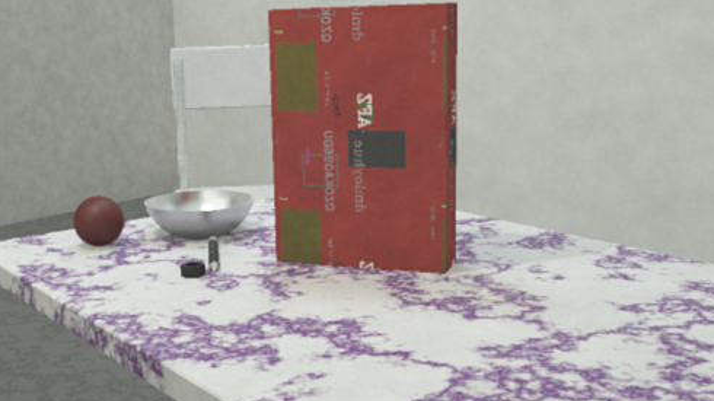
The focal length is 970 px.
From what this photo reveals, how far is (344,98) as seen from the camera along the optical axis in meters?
1.116

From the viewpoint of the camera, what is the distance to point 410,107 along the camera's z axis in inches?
43.09

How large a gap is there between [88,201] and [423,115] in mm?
461

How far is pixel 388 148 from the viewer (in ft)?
3.645

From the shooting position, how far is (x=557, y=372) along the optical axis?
2.684 ft

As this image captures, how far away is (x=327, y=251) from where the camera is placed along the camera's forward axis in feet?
3.799

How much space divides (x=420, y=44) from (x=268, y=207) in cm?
51.3

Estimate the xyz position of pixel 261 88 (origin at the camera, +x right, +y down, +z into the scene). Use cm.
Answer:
(-26.2, -30.8, 265.9)

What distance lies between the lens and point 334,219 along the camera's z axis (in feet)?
3.764

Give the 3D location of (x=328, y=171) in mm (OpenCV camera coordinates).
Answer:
(-33, -34, 1138)

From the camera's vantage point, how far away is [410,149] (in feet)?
3.620

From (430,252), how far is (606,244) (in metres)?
0.263

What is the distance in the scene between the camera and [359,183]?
3.705 feet

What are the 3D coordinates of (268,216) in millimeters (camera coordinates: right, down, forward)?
(-131, 24, 1446)

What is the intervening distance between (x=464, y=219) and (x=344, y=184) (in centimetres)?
32.2

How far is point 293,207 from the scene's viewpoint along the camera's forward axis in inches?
45.69
